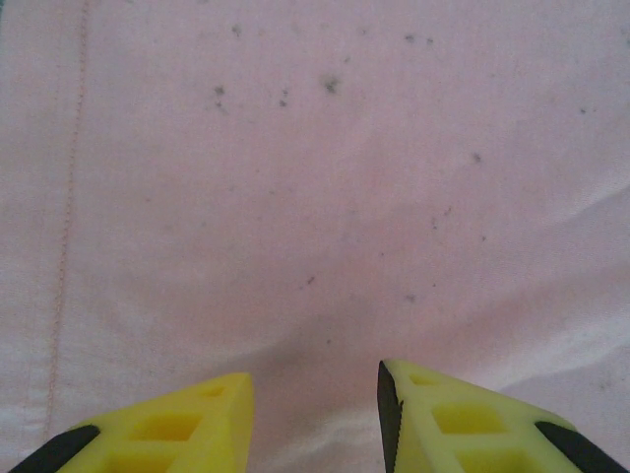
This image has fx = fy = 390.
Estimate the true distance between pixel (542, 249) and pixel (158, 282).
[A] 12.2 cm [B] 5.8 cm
A

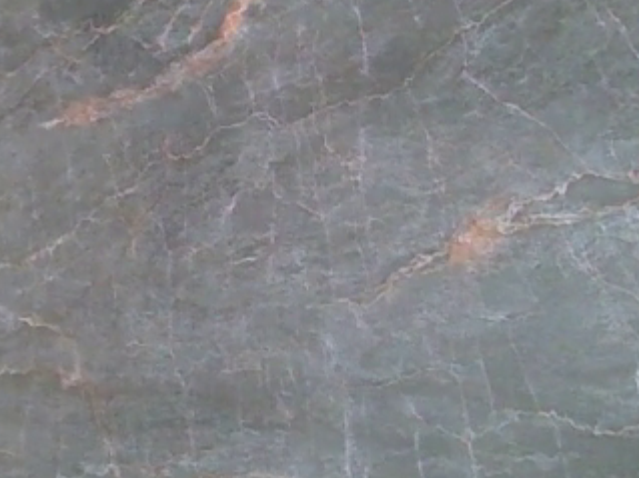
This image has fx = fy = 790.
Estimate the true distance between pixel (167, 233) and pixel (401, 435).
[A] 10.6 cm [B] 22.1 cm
A

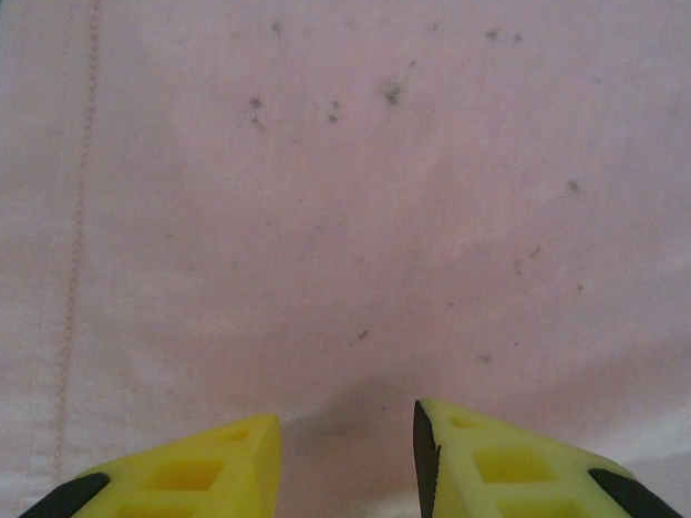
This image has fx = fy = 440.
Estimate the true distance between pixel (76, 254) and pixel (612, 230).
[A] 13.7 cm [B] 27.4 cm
A

